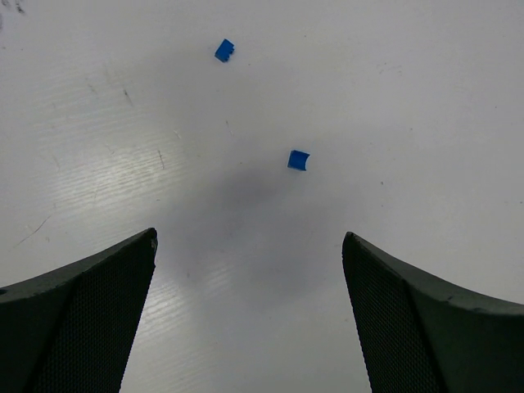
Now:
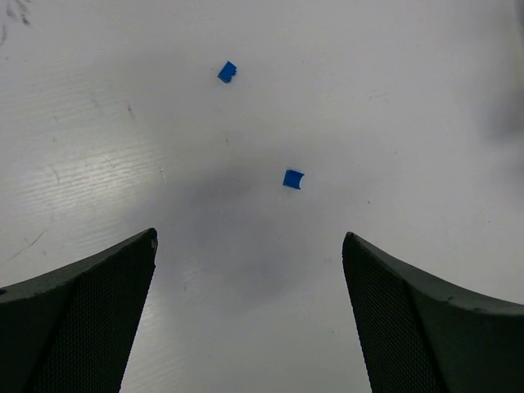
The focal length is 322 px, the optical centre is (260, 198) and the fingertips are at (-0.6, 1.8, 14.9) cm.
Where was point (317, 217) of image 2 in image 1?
[325, 200]
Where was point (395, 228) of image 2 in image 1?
[411, 210]
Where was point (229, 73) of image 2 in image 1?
[227, 52]
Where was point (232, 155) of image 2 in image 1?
[233, 137]
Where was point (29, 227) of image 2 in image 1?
[32, 213]
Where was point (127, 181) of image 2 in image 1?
[126, 166]
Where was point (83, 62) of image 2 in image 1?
[77, 48]
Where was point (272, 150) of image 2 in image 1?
[275, 130]
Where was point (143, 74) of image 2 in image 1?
[139, 57]
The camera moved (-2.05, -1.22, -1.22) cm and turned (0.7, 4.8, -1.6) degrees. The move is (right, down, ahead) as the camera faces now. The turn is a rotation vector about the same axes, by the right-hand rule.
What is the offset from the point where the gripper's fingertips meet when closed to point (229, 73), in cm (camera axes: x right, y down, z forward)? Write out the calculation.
Match in image 1: (227, 52)
Lens distortion: small
Without the rotation = (227, 52) rotated by (-0.7, -4.8, 1.6) degrees = (204, 54)
Disparity in x = 204 - 229 = -25 px
Pixels from centre = 204 - 260 = -56 px
Depth = (focal length · move right - pixels from centre · move ahead) / disparity = (322 · (-2.05) - (-56) · (-1.22)) / (-25) = (-660.1 - 68.32) / (-25) = -728.42 / (-25) = 29.1 cm
Right of the camera = (x - centre x) · depth / focal length = (229 - 260) · 29.1 / 322 = -2.8 cm
Down from the camera = (y - centre y) · depth / focal length = (73 - 198) · 29.1 / 322 = -11.3 cm
Offset = (right, down, depth) - fingertips = (-2.8, -11.3, 29.1) - (-0.6, 1.8, 14.9) = (-2.2, -13.1, 14.2) cm
Between the fingers? no
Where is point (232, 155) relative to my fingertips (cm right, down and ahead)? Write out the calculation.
Match in image 1: (233, 137)
Lens distortion: small
Without the rotation = (233, 137) rotated by (-0.7, -4.8, 1.6) degrees = (207, 139)
Disparity in x = 207 - 232 = -25 px
Pixels from centre = 207 - 260 = -53 px
Depth = (focal length · move right - pixels from centre · move ahead) / disparity = (322 · (-2.05) - (-53) · (-1.22)) / (-25) = (-660.1 - 64.66) / (-25) = -724.76 / (-25) = 29.0 cm
Right of the camera = (x - centre x) · depth / focal length = (232 - 260) · 29.0 / 322 = -2.5 cm
Down from the camera = (y - centre y) · depth / focal length = (155 - 198) · 29.0 / 322 = -3.9 cm
Offset = (right, down, depth) - fingertips = (-2.5, -3.9, 29.0) - (-0.6, 1.8, 14.9) = (-1.9, -5.7, 14.1) cm
Between the fingers? no
